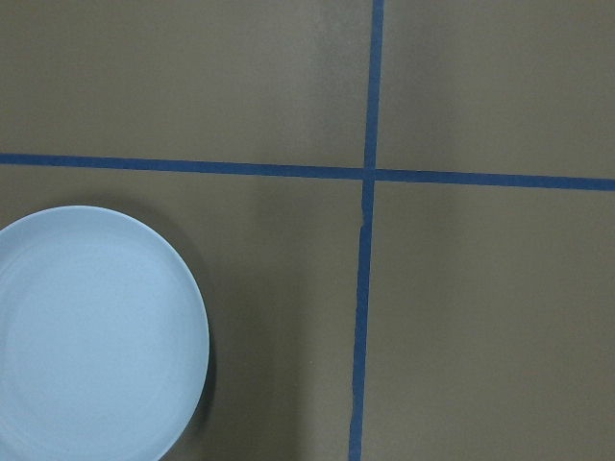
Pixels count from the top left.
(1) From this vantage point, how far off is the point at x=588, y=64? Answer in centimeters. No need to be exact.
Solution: 38 centimeters.
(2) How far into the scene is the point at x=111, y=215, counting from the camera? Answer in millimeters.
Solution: 371 millimeters.
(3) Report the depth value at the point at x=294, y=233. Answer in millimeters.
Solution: 384 millimeters.
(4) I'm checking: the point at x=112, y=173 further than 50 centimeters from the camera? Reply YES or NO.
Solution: NO.
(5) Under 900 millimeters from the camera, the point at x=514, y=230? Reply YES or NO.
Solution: YES.
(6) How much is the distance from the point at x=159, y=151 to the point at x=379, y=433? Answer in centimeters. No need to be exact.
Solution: 31 centimeters.
